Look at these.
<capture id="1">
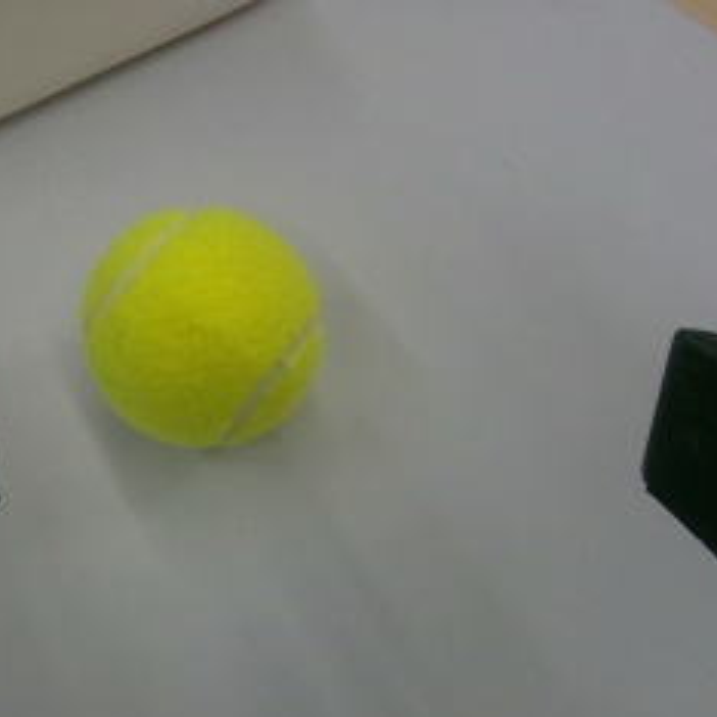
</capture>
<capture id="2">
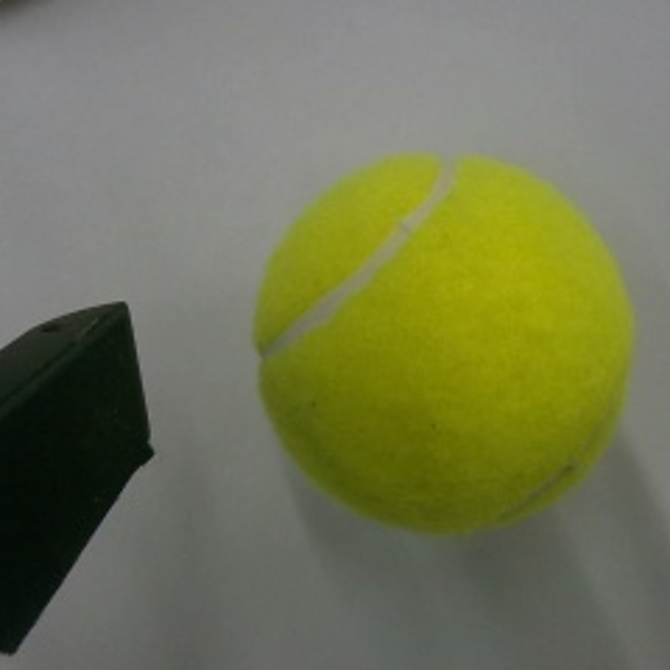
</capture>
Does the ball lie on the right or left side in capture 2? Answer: right
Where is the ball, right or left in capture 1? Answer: left
